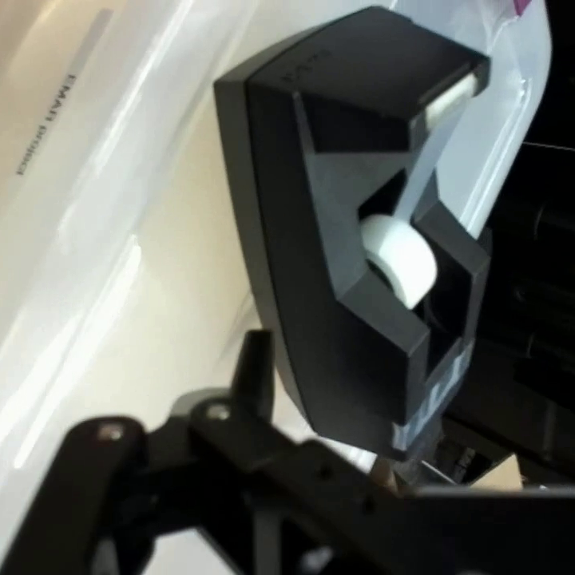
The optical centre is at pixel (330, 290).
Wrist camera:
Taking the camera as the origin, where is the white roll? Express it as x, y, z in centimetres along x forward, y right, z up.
(19.5, 2.3, 1.4)
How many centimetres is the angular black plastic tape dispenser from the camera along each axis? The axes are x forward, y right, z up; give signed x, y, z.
(14.4, 0.4, 4.6)
